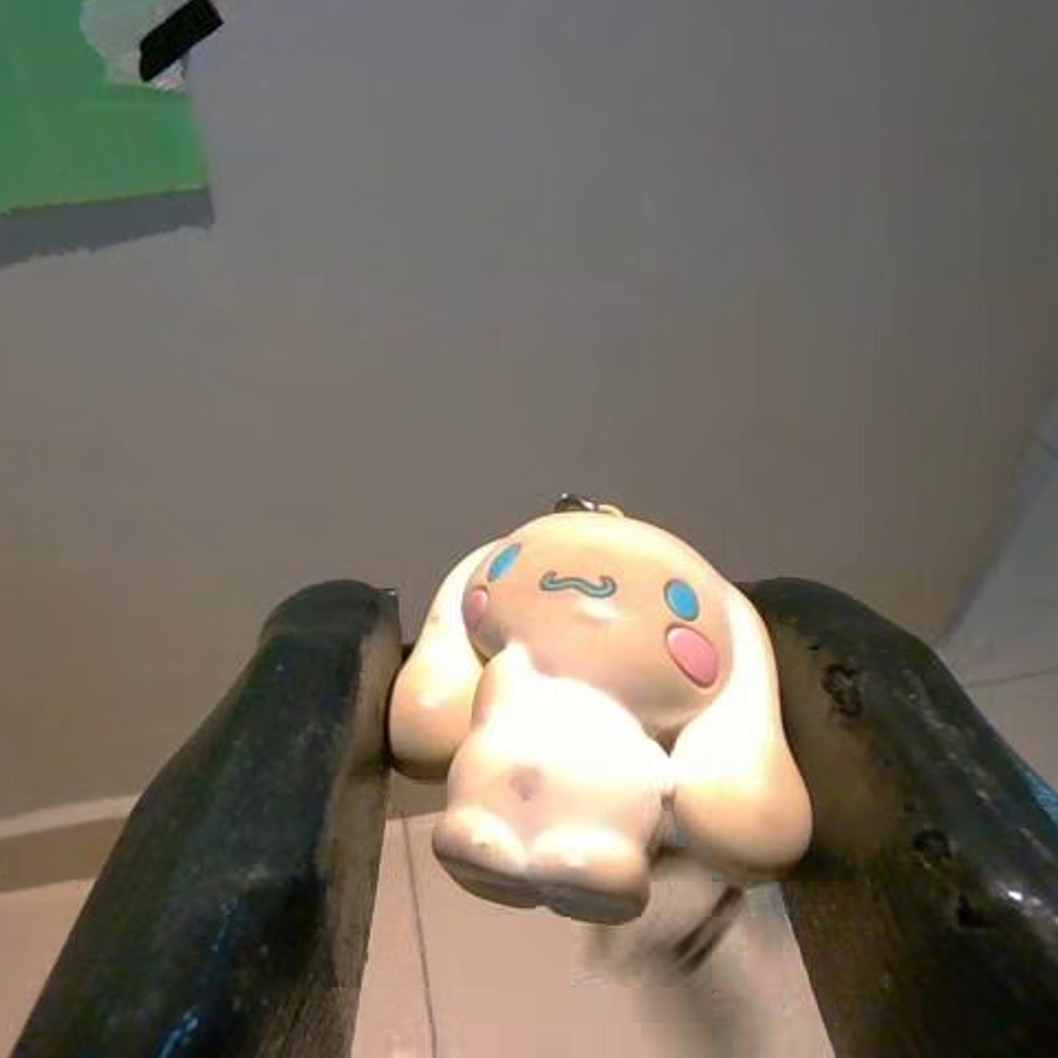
* **sensor-to-keychain located at column 587, row 702 distance (mm):** 77
* **the keychain located at column 587, row 702 width estimate (mm):** 38
